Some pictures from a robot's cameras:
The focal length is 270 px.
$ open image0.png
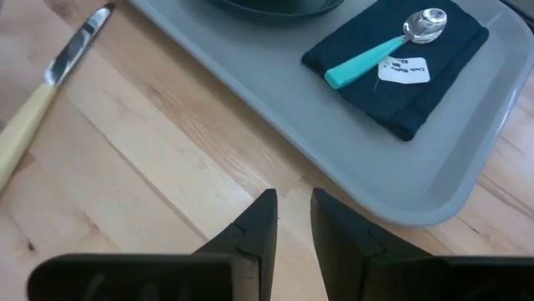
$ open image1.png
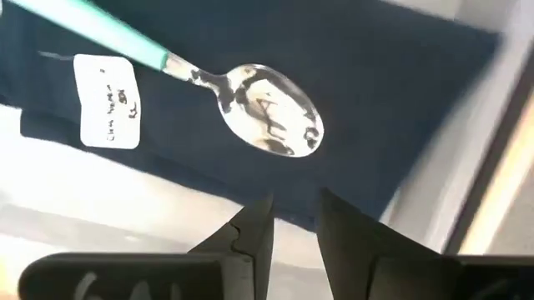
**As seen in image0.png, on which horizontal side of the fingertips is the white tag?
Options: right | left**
right

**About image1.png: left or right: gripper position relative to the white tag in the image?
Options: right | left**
right

